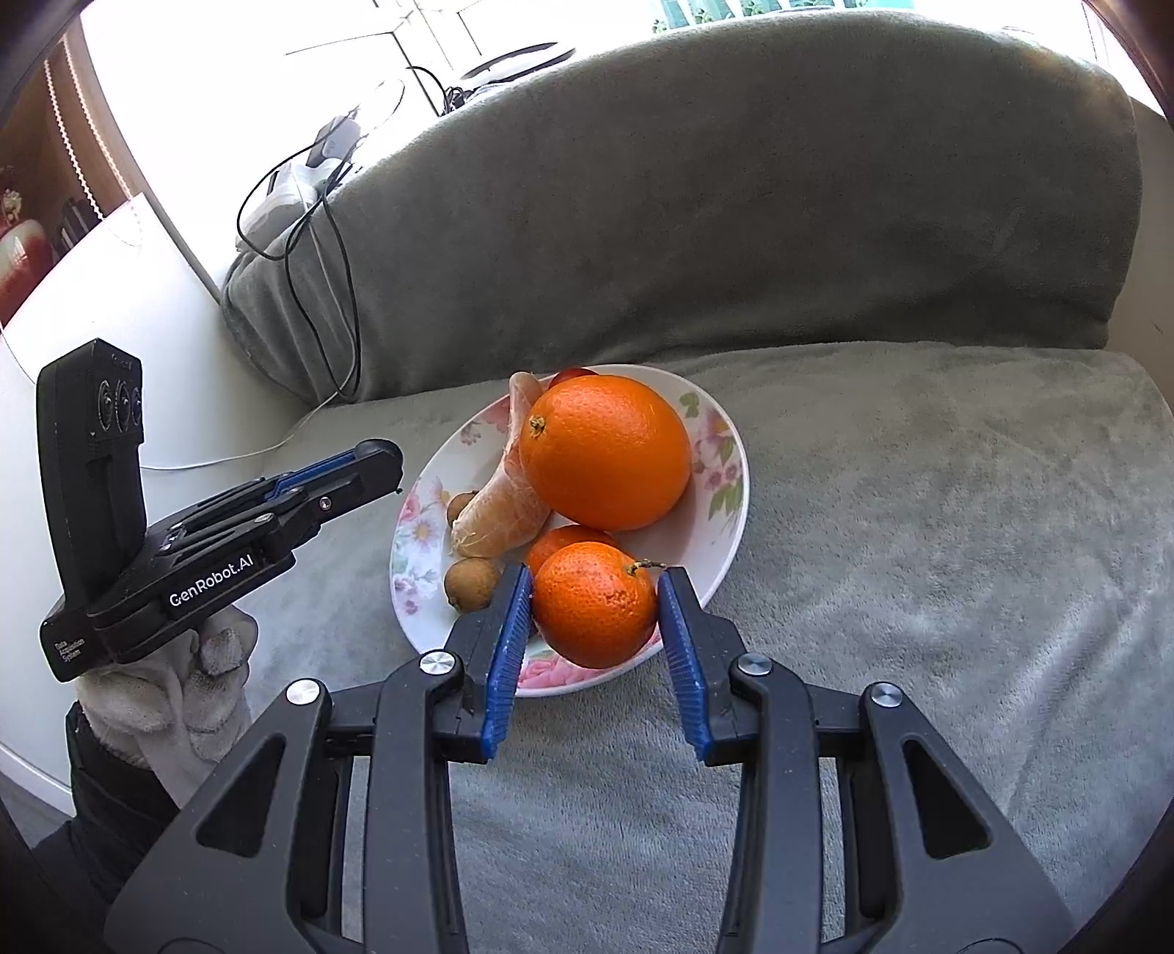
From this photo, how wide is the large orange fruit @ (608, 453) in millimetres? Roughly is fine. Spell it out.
sixty-seven millimetres
